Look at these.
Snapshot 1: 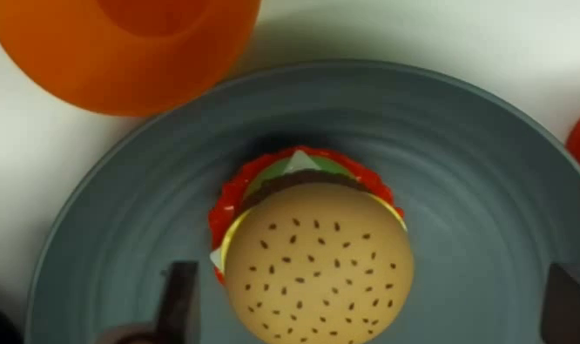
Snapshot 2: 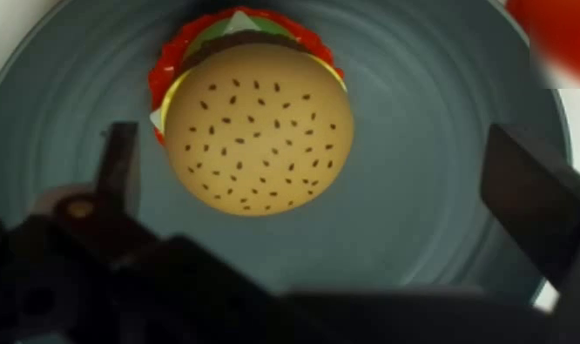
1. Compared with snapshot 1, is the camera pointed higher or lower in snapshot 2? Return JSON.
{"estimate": "lower"}
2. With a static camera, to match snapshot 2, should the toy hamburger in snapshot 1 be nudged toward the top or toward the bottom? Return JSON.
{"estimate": "toward the top"}
